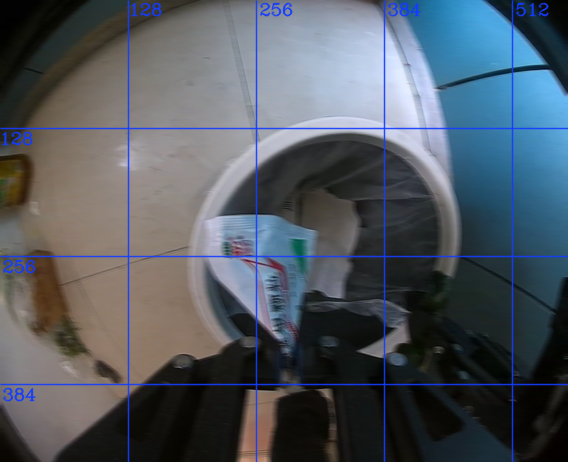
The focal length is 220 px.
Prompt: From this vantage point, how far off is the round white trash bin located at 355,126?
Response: Roughly 14.0 centimeters from the viewpoint.

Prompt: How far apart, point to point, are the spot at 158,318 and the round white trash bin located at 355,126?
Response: approx 52.5 centimeters

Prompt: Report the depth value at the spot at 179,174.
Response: The camera is 34.9 centimeters from the spot at 179,174.

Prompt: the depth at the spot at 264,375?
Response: That's 6.8 centimeters.

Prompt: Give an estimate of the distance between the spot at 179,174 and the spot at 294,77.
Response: About 28.5 centimeters, straight-line.

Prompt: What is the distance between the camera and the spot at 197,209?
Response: It's 37.4 centimeters away.

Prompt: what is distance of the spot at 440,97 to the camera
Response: Close to 28.2 centimeters.

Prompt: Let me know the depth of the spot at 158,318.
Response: The spot at 158,318 sits about 42.2 centimeters away.

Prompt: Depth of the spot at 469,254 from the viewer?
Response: The depth is 34.0 centimeters.

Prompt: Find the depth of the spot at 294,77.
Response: Depth: 32.3 centimeters.

